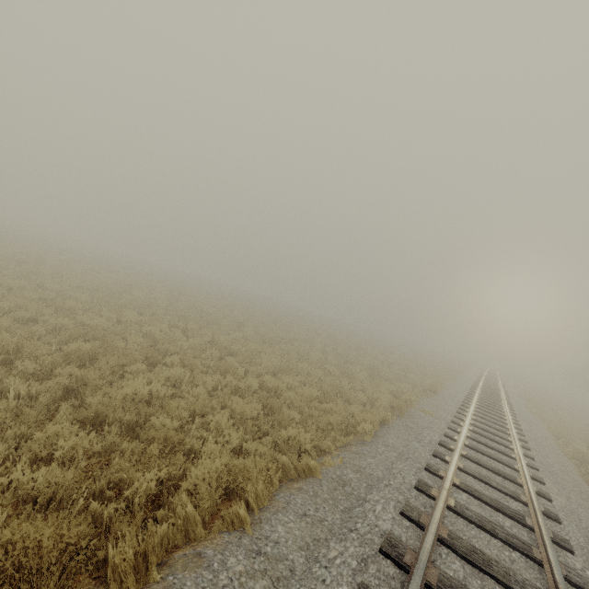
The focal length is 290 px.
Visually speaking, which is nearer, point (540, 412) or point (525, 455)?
point (525, 455)

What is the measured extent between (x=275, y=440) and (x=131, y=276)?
2300cm

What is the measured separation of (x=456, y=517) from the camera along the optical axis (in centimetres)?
508

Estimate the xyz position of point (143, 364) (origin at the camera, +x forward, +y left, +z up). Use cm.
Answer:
(787, 405, -188)

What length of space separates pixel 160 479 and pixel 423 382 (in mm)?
16992

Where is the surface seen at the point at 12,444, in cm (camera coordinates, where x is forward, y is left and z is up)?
(427, 409, -217)

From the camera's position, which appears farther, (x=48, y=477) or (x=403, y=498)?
(x=403, y=498)

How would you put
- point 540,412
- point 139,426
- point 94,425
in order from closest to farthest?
point 94,425 < point 139,426 < point 540,412

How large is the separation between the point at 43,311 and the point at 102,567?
32.4ft

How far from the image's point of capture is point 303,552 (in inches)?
143

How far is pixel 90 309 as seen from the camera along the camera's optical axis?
12.1 meters

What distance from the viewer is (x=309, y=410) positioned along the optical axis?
8.59 m

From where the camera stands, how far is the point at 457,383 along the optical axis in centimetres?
2325

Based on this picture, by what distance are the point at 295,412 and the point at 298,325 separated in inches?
797

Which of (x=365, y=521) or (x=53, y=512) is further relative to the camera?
(x=365, y=521)

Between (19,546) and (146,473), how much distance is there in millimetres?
1329

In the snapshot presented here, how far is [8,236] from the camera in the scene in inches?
1070

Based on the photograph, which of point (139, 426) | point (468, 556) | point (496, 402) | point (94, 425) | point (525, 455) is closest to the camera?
point (468, 556)

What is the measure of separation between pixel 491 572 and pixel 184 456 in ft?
15.8

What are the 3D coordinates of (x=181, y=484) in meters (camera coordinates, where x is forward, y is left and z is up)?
(4.28, 1.64, -2.76)

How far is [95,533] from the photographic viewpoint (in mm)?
3641
